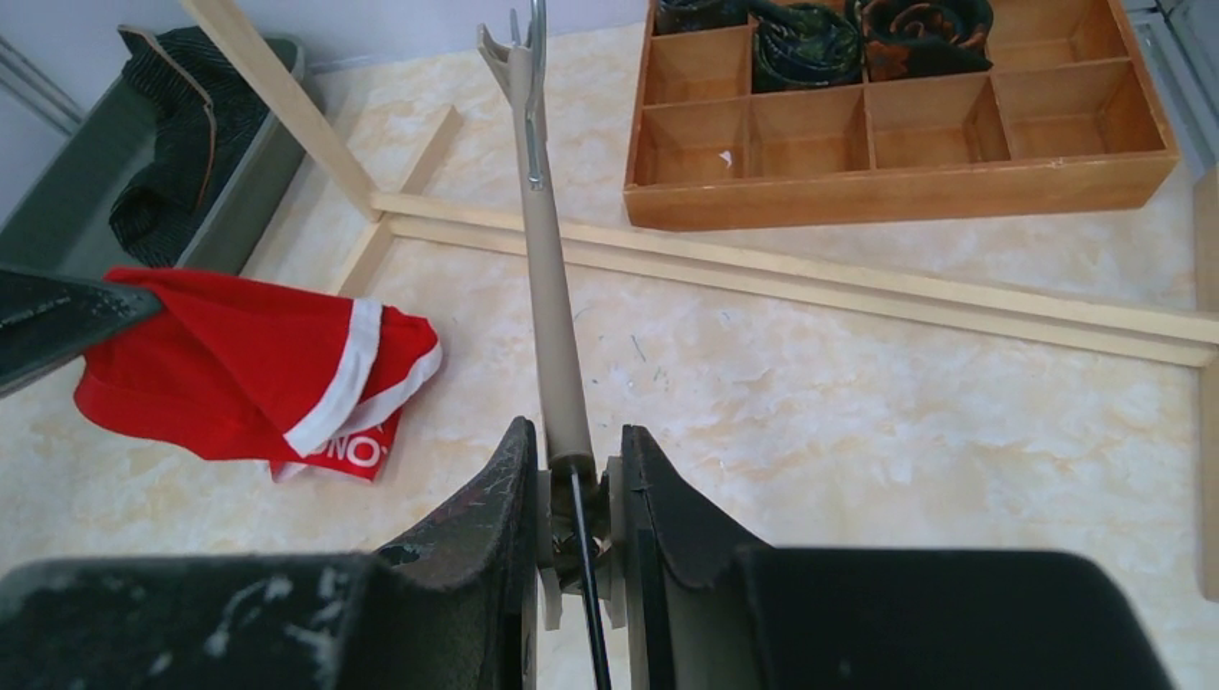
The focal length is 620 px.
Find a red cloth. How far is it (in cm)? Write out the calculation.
Pixel: (268, 367)
Endpoints: (243, 457), (274, 284)
Size in pixels = √((274 - 243)² + (457 - 284)²) = 176 px
True size ≈ 10.9 cm
Distance = focal length × true size / size in pixels = 620 × 10.9 / 176 = 38.4 cm
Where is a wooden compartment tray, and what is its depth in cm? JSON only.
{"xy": [1038, 135], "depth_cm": 45.0}
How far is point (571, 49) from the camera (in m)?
0.625
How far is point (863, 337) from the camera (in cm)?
41.1
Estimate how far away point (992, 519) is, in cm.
34.3
